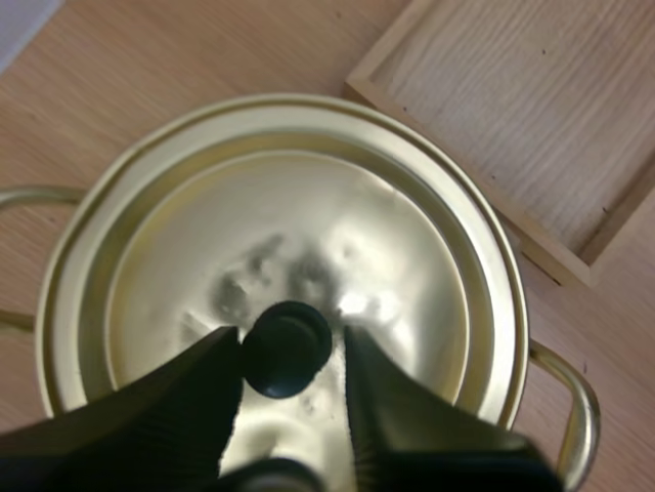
Can you measure pixel (170,72) to pixel (454,60) (cm)? Reply in plain English.
The distance from pixel (170,72) to pixel (454,60) is 15.2 cm.
Could you estimate how far pixel (482,71) is from the camera (cm)? Reply in plain English.
Looking through the camera, pixel (482,71) is about 21.1 cm away.
Less than 9 cm from the camera: is that where pixel (440,101) is? (Y/N)
N
how far is it pixel (482,71) to pixel (481,338)
(in cm) Reply in plain English.
The distance of pixel (482,71) from pixel (481,338) is about 14.5 cm.
Is pixel (481,338) in excess of 30 cm from the lens? (Y/N)
N
Work out which of pixel (476,90) and pixel (270,289) is closer to the camera. Reply in plain English.
In the comparison between pixel (476,90) and pixel (270,289), the closer to the camera is pixel (270,289).
